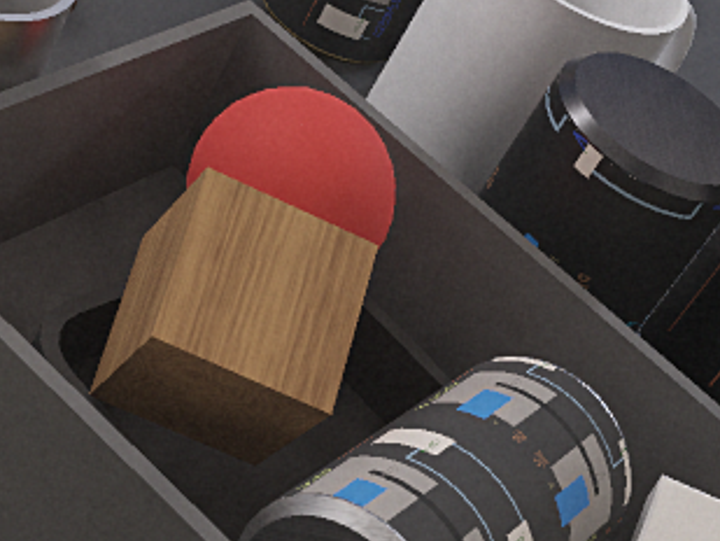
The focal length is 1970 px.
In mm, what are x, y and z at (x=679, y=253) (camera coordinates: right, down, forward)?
(107, -6, 672)

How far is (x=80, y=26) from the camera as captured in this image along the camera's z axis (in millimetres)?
758

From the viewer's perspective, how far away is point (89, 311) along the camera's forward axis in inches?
23.38

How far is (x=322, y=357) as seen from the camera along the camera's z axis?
54.1cm

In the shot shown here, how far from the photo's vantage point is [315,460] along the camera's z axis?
0.63m

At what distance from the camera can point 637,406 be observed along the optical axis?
2.104 feet

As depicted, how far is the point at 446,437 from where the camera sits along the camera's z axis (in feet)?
1.79

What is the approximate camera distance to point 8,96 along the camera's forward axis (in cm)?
58.1

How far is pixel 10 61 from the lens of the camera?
577 mm

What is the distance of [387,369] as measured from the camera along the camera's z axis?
0.66 m
